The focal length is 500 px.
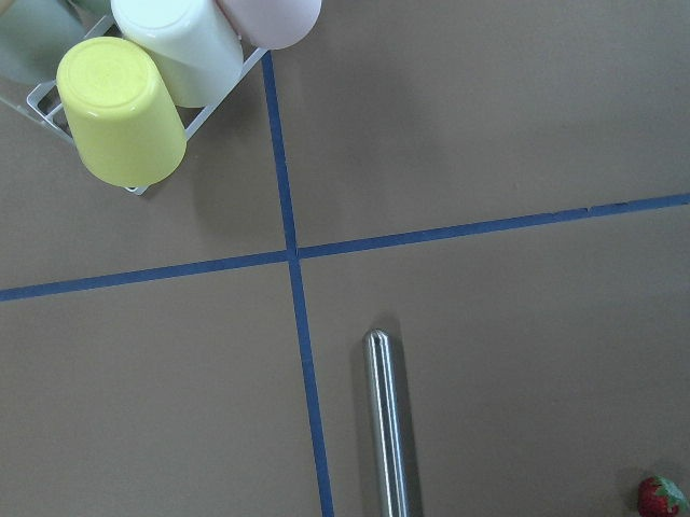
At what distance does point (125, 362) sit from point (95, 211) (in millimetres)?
135

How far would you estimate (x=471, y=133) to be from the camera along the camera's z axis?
452 mm

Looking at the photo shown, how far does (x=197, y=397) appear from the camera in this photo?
42.8cm

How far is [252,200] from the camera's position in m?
0.445

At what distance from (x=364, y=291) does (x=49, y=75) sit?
29.8cm

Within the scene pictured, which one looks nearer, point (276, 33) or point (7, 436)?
point (276, 33)

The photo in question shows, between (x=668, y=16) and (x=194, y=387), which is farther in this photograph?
(x=668, y=16)

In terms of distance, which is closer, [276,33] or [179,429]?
[276,33]

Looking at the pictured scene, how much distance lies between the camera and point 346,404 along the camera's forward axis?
0.428 m

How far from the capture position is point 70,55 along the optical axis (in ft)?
0.952

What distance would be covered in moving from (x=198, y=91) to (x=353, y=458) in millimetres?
315

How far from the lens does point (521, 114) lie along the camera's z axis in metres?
0.454

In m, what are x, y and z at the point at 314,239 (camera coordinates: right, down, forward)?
(-0.028, -0.019, 0.442)

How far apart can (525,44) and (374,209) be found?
0.682ft

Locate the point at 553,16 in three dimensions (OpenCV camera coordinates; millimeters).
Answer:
(193, -227, 463)

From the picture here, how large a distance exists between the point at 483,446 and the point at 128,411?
30.3 cm

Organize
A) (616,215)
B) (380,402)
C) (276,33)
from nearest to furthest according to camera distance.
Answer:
1. (276,33)
2. (380,402)
3. (616,215)

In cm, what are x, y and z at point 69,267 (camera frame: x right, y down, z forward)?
(-24.1, 0.5, 43.8)

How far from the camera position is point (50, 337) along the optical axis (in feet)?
1.417

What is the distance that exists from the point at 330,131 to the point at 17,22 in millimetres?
240

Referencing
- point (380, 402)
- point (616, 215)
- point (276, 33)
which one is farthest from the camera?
point (616, 215)

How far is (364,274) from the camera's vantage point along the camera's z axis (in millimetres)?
439

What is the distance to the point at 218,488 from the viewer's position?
0.421 m
